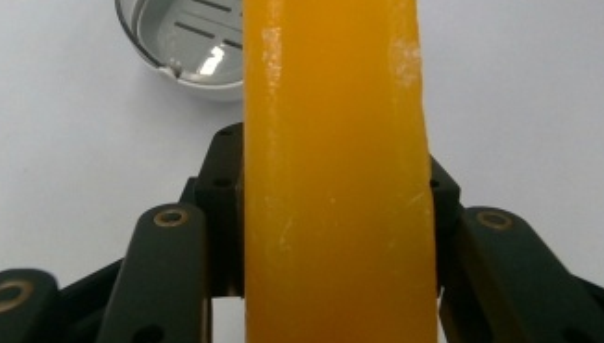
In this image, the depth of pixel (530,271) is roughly 0.065 metres.
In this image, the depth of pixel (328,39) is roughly 0.076 metres.
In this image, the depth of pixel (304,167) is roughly 0.073 metres.
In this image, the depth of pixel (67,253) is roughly 0.206 metres.
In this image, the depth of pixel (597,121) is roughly 0.237 metres.
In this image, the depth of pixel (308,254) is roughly 0.071 metres.
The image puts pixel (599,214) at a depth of 0.228 metres.
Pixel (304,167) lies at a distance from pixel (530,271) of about 0.040 metres.
